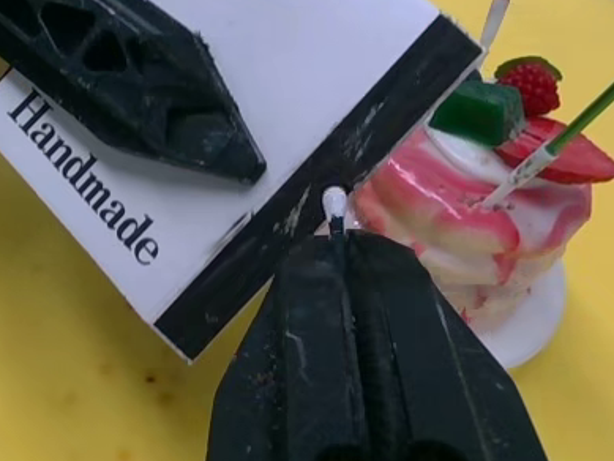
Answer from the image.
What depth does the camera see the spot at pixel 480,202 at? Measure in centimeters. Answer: 18.9 cm
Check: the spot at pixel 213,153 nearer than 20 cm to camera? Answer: yes
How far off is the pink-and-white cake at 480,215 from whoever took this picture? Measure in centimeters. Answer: 19.0 cm
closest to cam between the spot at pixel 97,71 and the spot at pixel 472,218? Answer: the spot at pixel 97,71
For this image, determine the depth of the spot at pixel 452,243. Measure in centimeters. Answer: 19.4 cm
